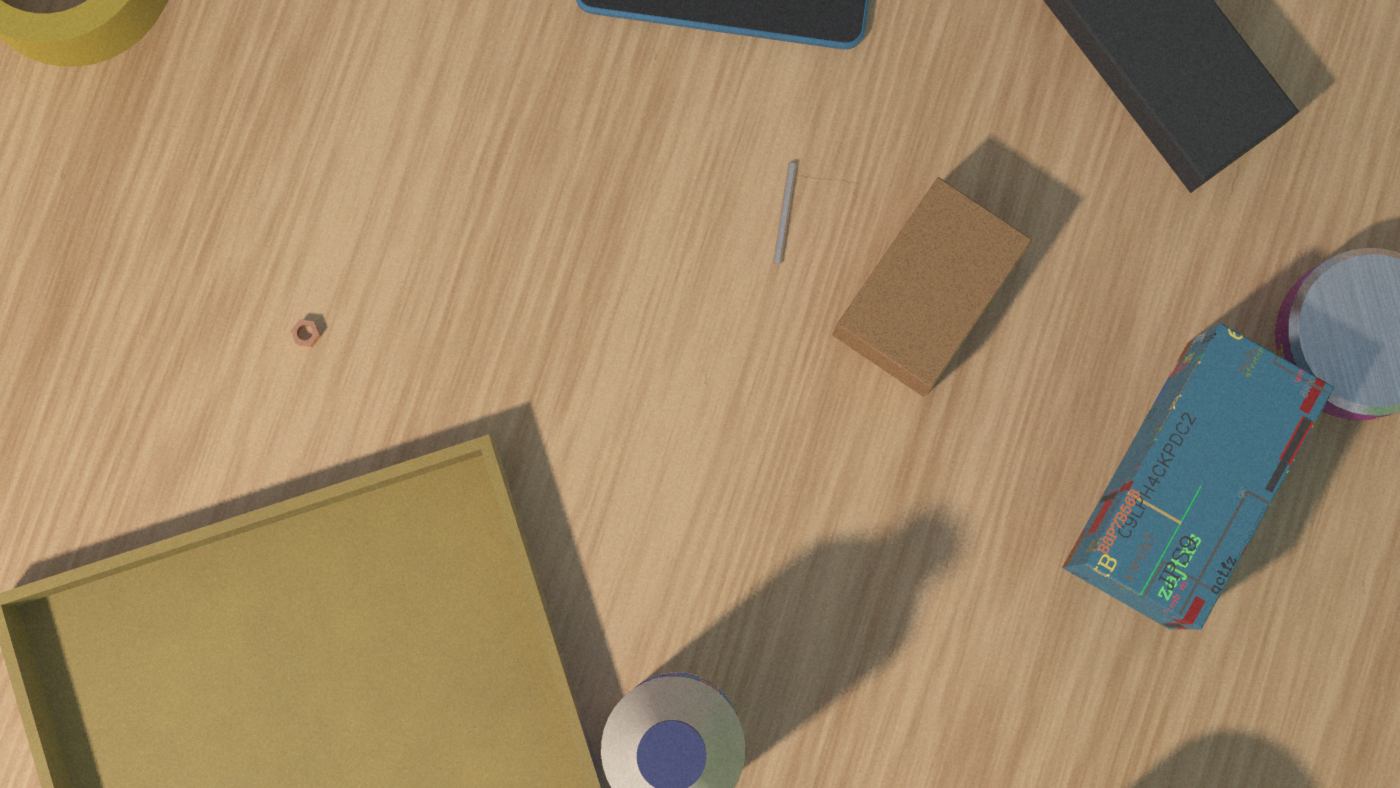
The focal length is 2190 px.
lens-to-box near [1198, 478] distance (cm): 104.7
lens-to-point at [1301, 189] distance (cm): 113.6
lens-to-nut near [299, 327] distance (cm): 112.4
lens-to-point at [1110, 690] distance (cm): 110.9
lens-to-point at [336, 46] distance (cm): 114.5
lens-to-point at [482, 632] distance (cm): 111.0
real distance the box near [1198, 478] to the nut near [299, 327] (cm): 45.8
